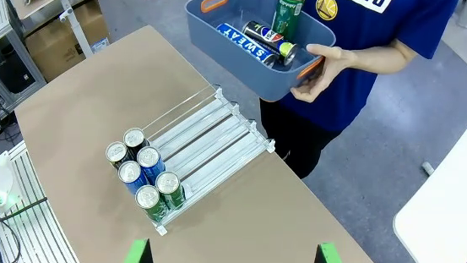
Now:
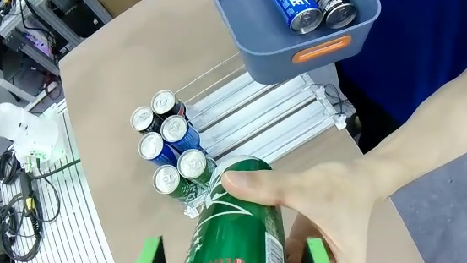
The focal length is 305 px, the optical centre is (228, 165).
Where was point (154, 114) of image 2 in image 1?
[128, 147]
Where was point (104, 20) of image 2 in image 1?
[35, 76]
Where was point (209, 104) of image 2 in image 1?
[165, 141]
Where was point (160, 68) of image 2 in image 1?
[115, 114]
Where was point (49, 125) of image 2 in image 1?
[3, 170]
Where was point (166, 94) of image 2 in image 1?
[136, 131]
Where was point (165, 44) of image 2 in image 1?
[118, 93]
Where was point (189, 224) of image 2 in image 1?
[161, 240]
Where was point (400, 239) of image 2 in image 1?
[332, 227]
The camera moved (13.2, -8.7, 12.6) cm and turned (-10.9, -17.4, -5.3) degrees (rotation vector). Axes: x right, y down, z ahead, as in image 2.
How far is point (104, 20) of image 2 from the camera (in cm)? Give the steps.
Same point in image 1: (35, 76)
Lens distortion: too large to triangulate
Estimated depth ~ 175.2 cm
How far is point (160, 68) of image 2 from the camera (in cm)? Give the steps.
Same point in image 1: (115, 114)
Lens distortion: too large to triangulate
Estimated depth ~ 76.0 cm
